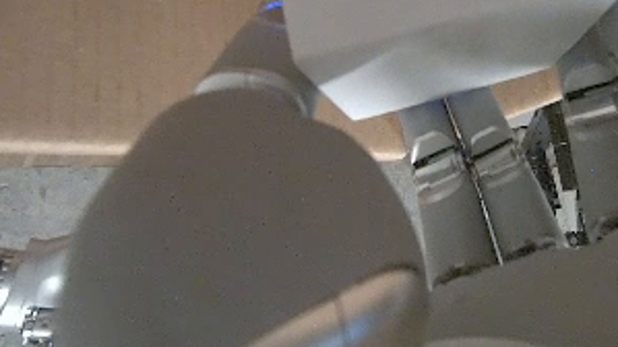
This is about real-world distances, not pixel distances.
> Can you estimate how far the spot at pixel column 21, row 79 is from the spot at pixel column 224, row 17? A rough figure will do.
8 cm
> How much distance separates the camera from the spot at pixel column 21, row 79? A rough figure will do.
18 cm
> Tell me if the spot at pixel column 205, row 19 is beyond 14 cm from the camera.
yes
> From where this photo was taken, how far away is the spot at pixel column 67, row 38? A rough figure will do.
19 cm
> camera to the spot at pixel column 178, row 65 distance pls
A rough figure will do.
21 cm
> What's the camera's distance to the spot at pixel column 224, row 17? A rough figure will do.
22 cm
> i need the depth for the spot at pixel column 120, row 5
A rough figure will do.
20 cm
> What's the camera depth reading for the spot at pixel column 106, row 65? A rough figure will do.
19 cm
